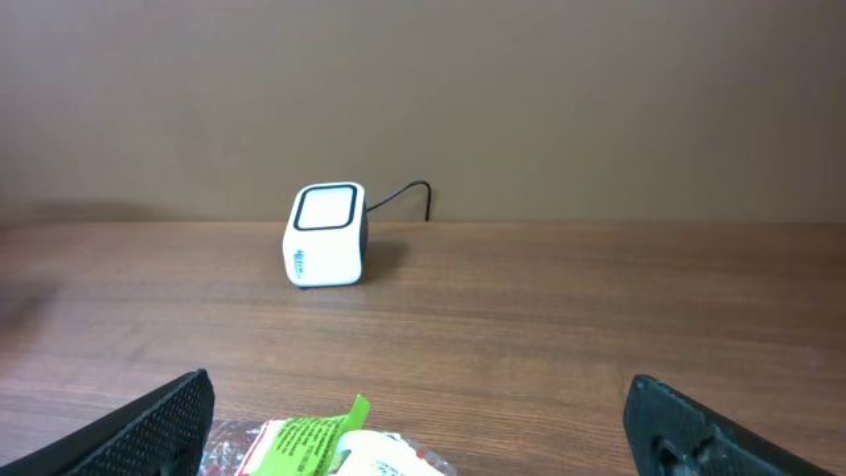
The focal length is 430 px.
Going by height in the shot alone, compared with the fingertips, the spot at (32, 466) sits lower.
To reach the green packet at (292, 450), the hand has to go left.
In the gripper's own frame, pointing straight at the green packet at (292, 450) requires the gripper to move down.
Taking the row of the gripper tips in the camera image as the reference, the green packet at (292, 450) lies below it.
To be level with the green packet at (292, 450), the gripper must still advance 0.110 m.
